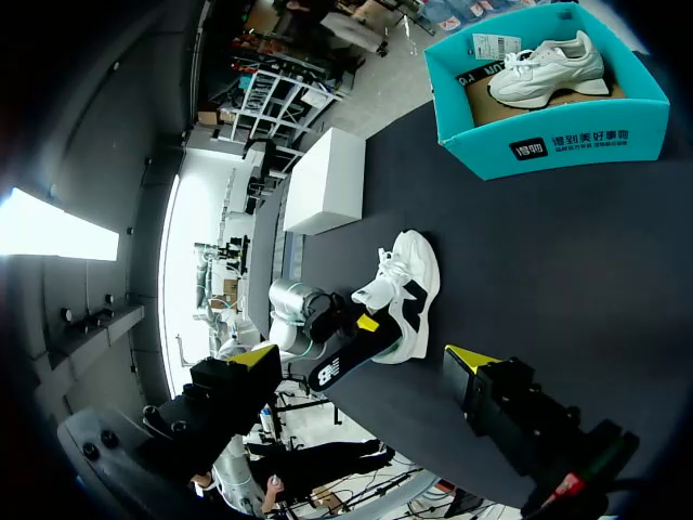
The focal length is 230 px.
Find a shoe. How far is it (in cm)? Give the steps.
Pixel: (405, 286)
Edges: (361, 289), (430, 303)
Span in the image = √((430 - 361)² + (303 - 289)²) = 70 px
Real span ≈ 14.7 cm
Distance = focal length · real span / span in the image = 230 · 14.7 / 70 = 48.3 cm
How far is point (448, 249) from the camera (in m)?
0.45
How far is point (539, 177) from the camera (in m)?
0.29
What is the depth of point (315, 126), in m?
3.48
